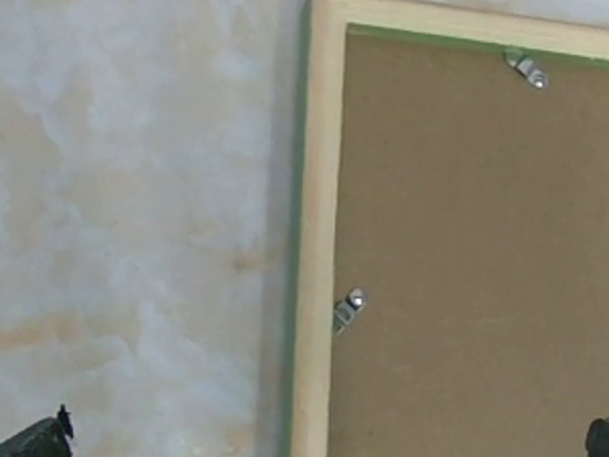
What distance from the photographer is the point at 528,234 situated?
1.293 ft

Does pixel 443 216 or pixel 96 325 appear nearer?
pixel 96 325

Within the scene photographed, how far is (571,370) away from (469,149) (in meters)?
0.109

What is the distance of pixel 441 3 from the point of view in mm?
412

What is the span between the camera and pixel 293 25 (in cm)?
39.6

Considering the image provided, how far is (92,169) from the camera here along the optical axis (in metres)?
0.366

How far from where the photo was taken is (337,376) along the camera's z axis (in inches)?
14.48

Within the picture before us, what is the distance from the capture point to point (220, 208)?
373mm

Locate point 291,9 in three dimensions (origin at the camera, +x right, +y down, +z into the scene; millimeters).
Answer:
(-5, -95, 398)

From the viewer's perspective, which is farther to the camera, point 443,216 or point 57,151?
point 443,216

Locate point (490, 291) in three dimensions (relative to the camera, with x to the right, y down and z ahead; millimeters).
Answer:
(83, 28, 387)

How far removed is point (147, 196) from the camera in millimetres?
368

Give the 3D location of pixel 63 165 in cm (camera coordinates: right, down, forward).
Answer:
(-9.7, -2.5, 36.5)

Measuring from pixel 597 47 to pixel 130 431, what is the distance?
10.62 inches

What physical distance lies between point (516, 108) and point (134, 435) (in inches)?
8.69

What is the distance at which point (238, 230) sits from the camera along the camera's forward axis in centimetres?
37.3

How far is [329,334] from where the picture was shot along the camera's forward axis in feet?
1.203

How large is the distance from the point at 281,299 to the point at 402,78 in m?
0.112

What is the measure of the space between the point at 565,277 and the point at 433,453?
0.328 feet
